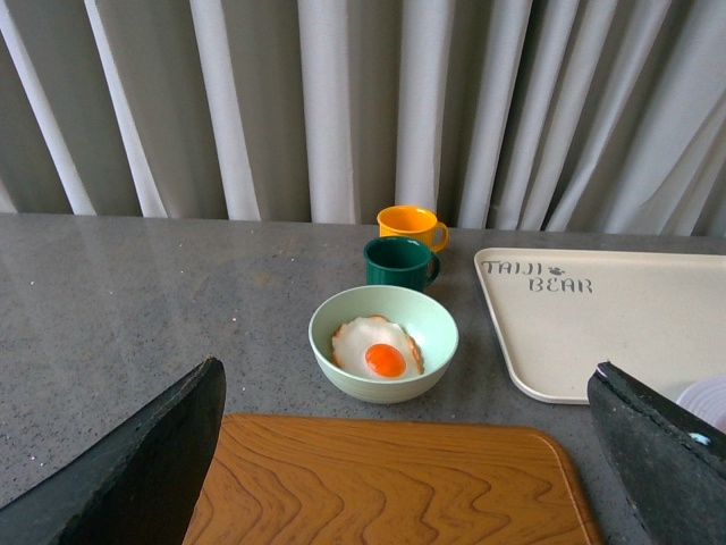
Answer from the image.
pixel <259, 411> vs pixel <577, 476> nearer: Pixel <577, 476>.
pixel <45, 49> depth: 56.7 cm.
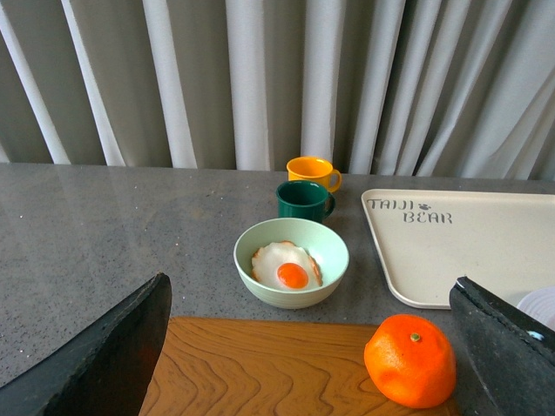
pixel <361, 196> vs pixel <497, 338> nearer: Pixel <497, 338>.
pixel <200, 271> depth: 43.7 cm.
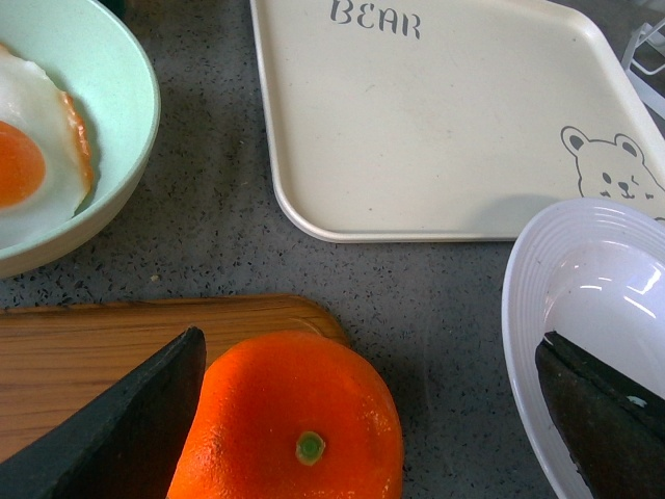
pixel <388, 402> vs pixel <375, 348> nearer: Pixel <388, 402>.
pixel <271, 479> depth: 10.4 cm.
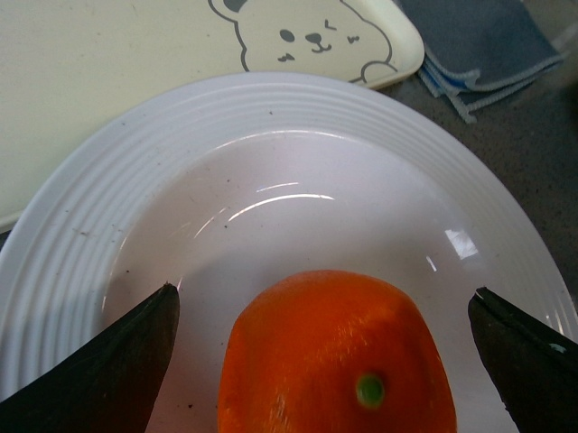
pixel <304, 326> vs pixel <95, 72> nearer: Pixel <304, 326>.
pixel <429, 300> depth: 16.0 cm.
